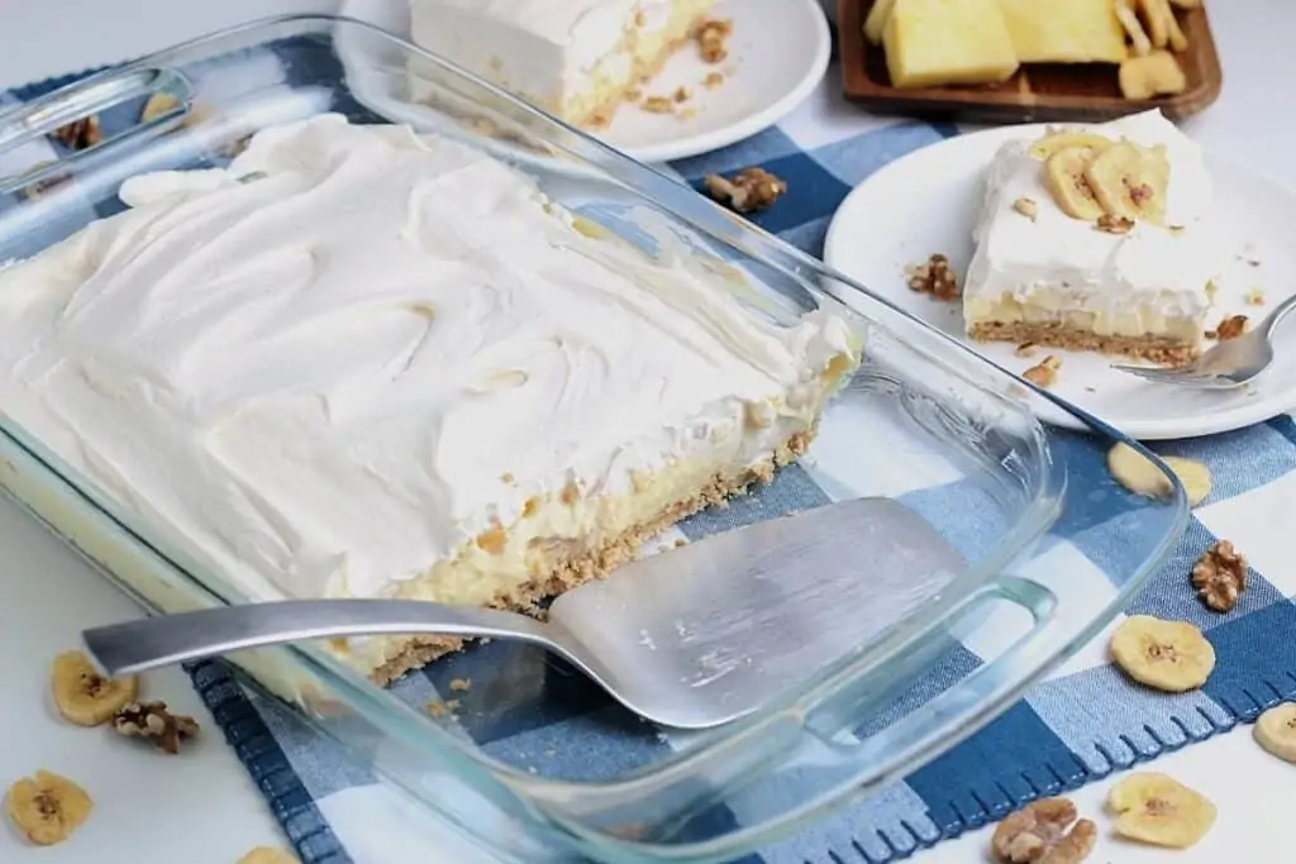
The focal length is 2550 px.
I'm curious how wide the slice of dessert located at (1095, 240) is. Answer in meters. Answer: 0.090 metres
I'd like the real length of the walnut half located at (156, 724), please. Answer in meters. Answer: About 0.026 metres.
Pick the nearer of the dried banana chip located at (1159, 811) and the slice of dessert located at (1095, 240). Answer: The dried banana chip is the nearer one.
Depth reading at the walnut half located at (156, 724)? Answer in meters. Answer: Around 0.773 metres.
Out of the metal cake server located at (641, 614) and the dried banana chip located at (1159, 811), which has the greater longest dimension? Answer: That would be the metal cake server.
